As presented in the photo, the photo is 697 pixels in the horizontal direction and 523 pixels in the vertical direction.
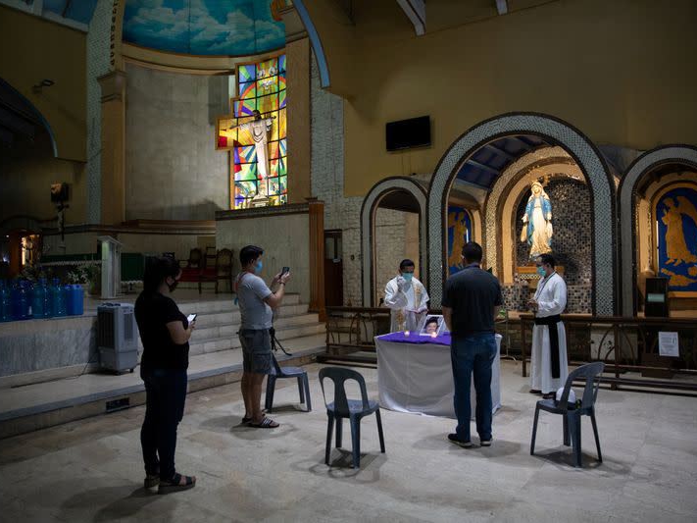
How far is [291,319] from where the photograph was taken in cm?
1109

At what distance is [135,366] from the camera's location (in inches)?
295

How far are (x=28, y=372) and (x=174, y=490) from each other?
4041mm

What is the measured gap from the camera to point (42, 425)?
18.1 feet

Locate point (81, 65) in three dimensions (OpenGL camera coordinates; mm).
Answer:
(-8041, 5913, -16336)

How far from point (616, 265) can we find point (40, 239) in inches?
654

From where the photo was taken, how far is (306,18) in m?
11.4

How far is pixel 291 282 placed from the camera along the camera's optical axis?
12.3 meters

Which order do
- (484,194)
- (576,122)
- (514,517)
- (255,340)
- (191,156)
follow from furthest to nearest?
(191,156)
(484,194)
(576,122)
(255,340)
(514,517)

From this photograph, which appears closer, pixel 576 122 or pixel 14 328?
pixel 14 328

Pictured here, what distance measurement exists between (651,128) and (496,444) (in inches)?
273

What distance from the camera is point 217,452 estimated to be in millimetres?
4694

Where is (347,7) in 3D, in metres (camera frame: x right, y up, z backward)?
(-0.02, 5.82, -12.41)

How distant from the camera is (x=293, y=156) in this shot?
1346 centimetres

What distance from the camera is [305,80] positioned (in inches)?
526

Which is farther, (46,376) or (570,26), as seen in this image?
(570,26)

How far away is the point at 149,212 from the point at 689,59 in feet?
45.5

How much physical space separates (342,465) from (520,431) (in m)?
1.92

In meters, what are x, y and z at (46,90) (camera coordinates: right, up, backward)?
(-8.57, 4.84, -15.38)

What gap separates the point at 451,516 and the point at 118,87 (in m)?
15.7

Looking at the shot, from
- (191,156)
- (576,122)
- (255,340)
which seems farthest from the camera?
(191,156)

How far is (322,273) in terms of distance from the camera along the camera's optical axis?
12.0 metres
